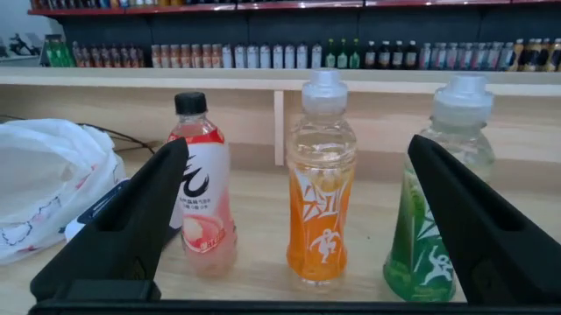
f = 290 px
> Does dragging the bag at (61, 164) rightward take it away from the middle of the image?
no
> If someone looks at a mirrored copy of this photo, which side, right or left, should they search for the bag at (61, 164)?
right
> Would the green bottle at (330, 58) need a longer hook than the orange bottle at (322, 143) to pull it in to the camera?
yes
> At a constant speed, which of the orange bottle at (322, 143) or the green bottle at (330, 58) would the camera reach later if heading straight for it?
the green bottle
